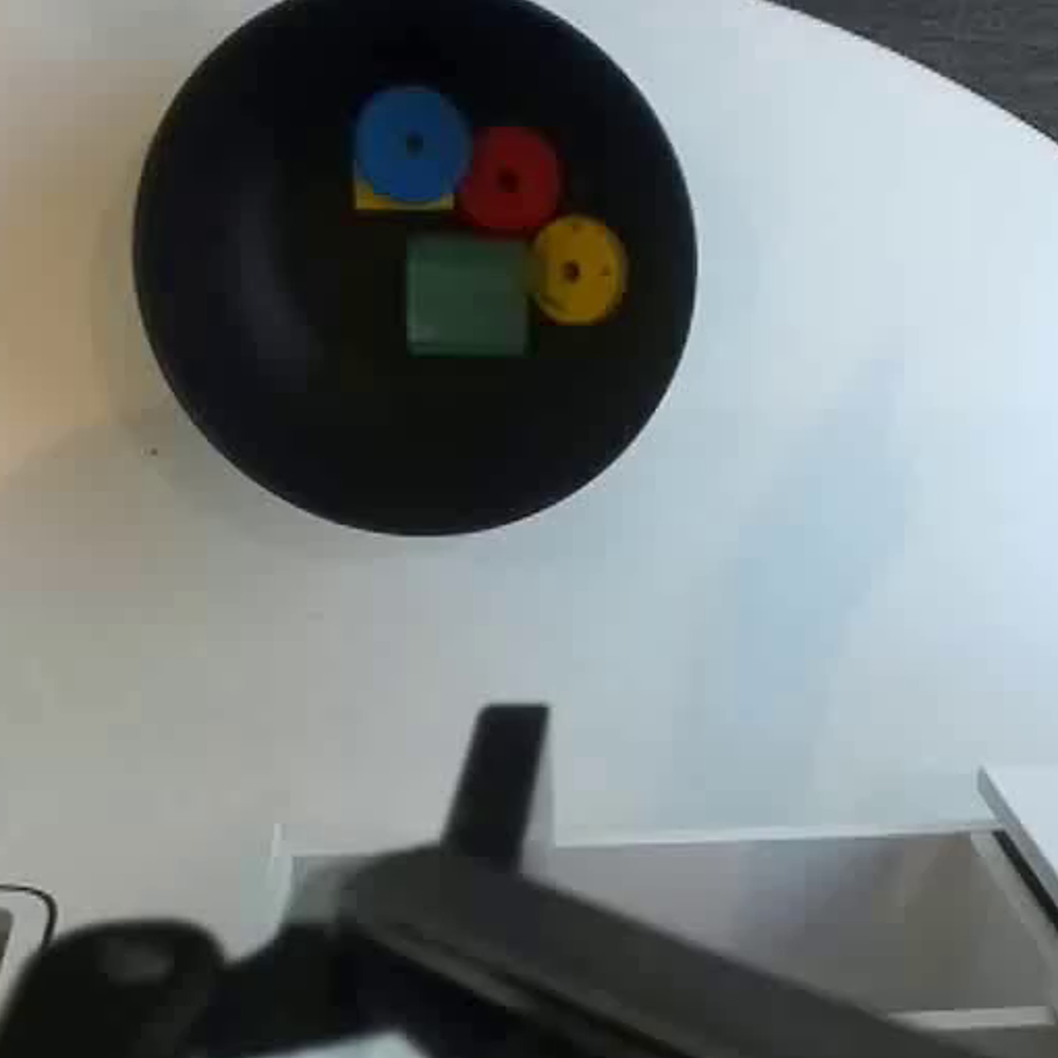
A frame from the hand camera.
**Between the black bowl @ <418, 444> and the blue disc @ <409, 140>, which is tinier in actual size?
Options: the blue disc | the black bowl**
the blue disc

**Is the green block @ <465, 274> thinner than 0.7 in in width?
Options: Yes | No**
No

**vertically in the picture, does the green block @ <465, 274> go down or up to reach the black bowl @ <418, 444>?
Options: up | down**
down

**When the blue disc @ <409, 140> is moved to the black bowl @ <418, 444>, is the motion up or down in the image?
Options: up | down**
down

